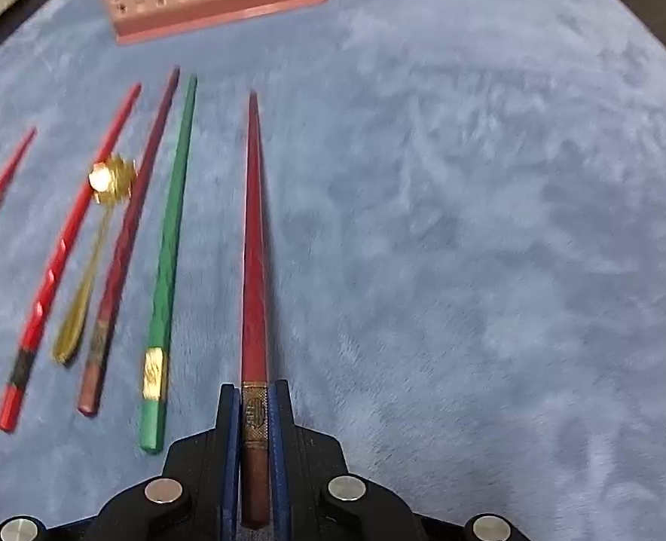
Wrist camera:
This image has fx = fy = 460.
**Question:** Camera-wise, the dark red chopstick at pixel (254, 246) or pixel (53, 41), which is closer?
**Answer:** The dark red chopstick at pixel (254, 246) is closer to the camera.

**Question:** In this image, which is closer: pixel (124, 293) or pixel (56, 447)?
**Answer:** It's pixel (56, 447).

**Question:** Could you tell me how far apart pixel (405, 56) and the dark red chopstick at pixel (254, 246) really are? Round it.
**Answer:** Roughly 7 in.

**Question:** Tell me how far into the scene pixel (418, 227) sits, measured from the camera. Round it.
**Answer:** That's 8 in.

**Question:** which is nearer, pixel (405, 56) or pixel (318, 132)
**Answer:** The closer one is pixel (318, 132).

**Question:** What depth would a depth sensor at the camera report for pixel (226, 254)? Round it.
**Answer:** It's 8 in away.

